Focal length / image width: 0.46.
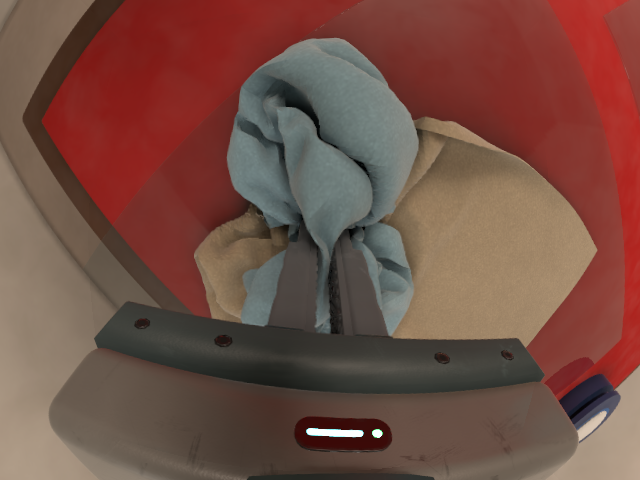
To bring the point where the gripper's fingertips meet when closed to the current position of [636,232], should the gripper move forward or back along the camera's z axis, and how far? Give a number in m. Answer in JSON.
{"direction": "forward", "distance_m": 0.023}

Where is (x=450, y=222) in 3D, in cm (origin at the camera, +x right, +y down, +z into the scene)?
(10.4, -1.4, 22.0)

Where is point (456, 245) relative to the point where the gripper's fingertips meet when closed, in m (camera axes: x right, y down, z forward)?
(0.114, 0.007, 0.024)

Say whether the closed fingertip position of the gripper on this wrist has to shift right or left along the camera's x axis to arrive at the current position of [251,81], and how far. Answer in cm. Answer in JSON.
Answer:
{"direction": "left", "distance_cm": 4.1}

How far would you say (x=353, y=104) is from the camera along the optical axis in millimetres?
131

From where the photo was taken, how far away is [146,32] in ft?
0.553

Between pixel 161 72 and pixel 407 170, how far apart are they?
19.9 cm

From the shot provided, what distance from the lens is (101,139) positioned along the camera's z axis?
0.201 metres

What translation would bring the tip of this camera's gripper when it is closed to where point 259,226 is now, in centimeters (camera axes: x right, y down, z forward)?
(-4.7, -0.8, 0.8)

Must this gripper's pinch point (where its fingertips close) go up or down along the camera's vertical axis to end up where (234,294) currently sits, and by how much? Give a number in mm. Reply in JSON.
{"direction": "down", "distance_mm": 43}

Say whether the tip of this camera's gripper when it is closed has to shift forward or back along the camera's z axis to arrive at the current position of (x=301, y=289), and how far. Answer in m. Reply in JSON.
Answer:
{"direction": "back", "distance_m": 0.092}

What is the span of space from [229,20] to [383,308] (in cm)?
24.1

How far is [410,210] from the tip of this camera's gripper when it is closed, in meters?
0.070

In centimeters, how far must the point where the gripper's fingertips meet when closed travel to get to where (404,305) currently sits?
8.2

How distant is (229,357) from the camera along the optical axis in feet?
0.211

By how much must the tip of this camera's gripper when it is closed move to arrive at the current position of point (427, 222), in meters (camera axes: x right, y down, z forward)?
(0.081, -0.011, 0.010)

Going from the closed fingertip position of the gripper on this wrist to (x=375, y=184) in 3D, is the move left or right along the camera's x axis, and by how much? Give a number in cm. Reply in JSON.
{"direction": "right", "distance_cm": 2.7}

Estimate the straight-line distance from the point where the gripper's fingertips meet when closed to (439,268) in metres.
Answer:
0.110

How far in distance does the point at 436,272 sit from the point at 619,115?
11.27 inches

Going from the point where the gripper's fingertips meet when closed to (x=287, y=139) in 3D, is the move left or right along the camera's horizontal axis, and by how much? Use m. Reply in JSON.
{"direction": "left", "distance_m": 0.019}
